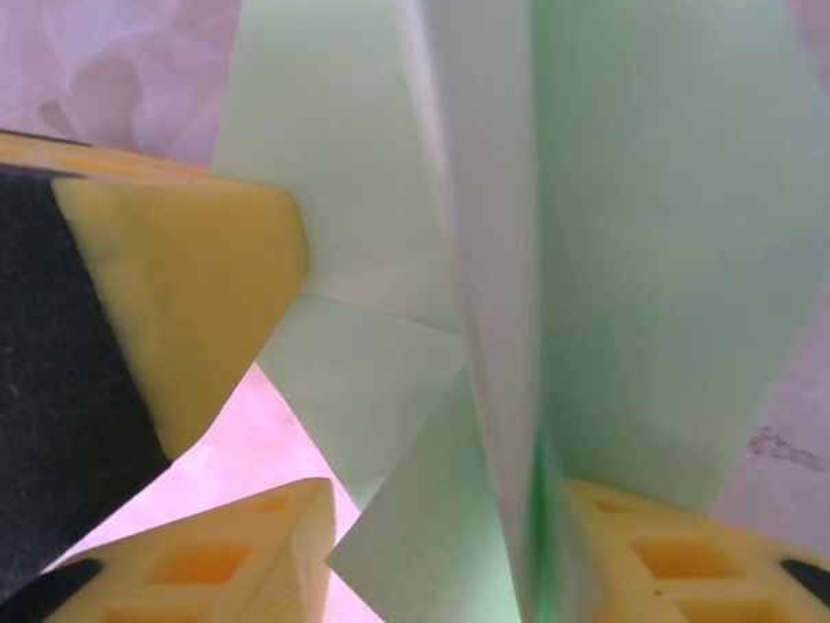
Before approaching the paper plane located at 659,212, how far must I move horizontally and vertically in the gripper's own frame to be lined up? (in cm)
To line the gripper up with the paper plane located at 659,212 in its own frame, it should move 3.5 cm to the right and 4.8 cm up.
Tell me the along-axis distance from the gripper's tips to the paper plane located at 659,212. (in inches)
The approach-axis offset between the TCP and the paper plane located at 659,212 is 0.6 in.
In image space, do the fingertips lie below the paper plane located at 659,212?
Yes.
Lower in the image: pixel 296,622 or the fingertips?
In the image, pixel 296,622 appears lower than the fingertips.
